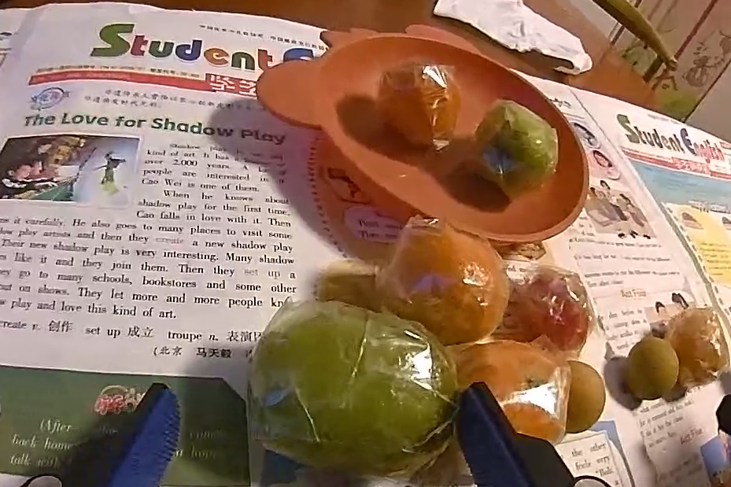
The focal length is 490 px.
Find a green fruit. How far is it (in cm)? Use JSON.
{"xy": [352, 390], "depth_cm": 10.7}
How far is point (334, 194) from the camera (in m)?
0.190
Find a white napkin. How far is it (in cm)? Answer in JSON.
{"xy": [470, 0], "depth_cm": 38.9}
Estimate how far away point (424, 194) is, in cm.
20.2
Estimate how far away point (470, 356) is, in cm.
13.3
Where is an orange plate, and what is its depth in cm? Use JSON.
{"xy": [339, 74], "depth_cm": 21.4}
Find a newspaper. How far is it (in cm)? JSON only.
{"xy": [2, 223], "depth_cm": 14.4}
